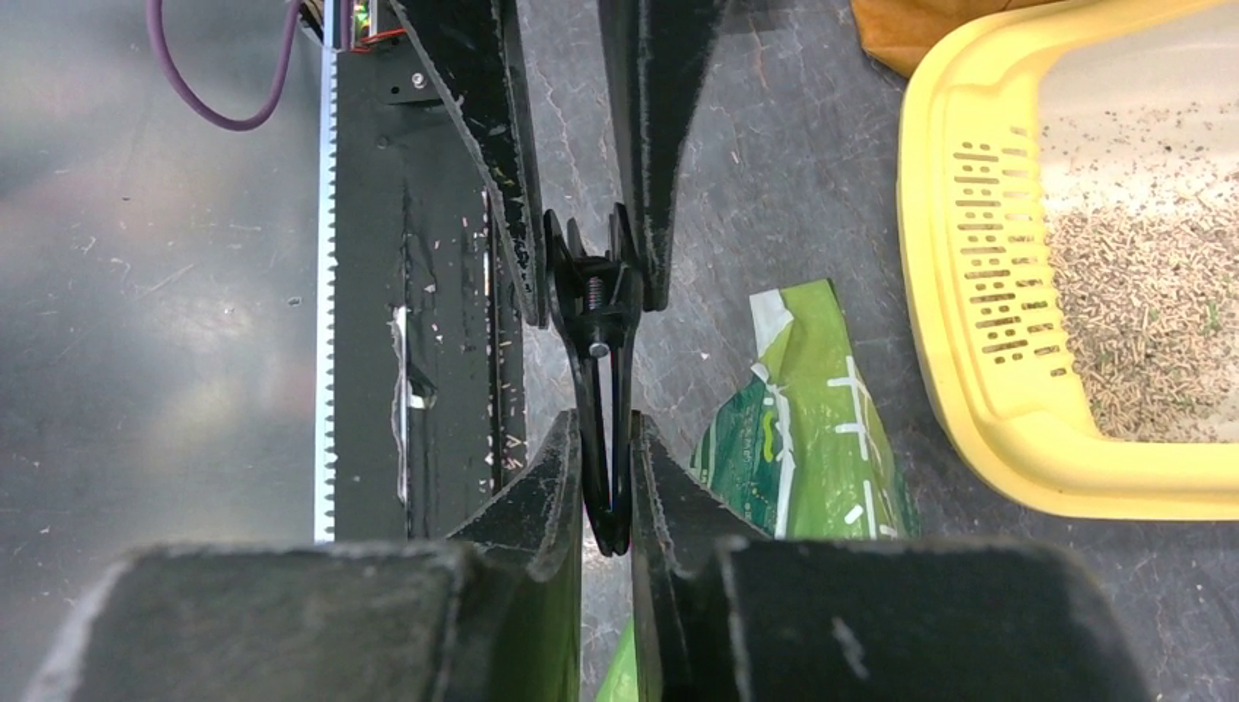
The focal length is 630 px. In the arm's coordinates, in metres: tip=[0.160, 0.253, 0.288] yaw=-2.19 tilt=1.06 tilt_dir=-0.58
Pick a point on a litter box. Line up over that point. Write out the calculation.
Litter box: pixel (1099, 54)
Going straight down, the gripper lands at: (645, 448)
Error right in the picture ≈ 0.254 m
Error up in the picture ≈ 0.205 m
Picture right, in the arm's axes = (cos(yaw), sin(yaw)) = (cos(-2.19), sin(-2.19)) = (-0.580, -0.814)
Picture up, in the arm's axes = (-sin(yaw), cos(yaw)) = (0.814, -0.580)
Move = error right × picture right + error up × picture up = 0.254 × (-0.580, -0.814) + 0.205 × (0.814, -0.580) = (0.020, -0.326) m
New position = tip + move = (0.160, 0.253) + (0.020, -0.326) = (0.180, -0.073) m
Distance to move = √(0.020² + (-0.326)²) = 0.327 m
Already lined up (within 0.02 m)? 0.327 ≥ 0.02, so no
